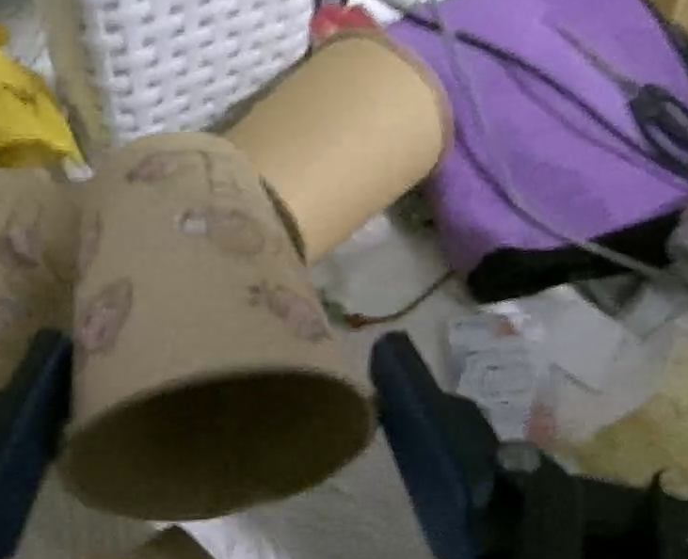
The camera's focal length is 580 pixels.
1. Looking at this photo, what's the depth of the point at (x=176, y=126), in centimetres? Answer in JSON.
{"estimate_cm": 20.2}
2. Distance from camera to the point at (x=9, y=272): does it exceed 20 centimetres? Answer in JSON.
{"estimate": false}
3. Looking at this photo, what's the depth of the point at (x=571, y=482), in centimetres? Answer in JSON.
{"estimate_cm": 7.8}
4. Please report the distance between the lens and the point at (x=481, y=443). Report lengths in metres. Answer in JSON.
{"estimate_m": 0.089}
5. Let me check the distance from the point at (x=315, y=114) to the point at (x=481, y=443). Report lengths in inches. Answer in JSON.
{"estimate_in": 5.0}
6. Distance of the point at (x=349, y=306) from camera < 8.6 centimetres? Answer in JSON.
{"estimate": false}
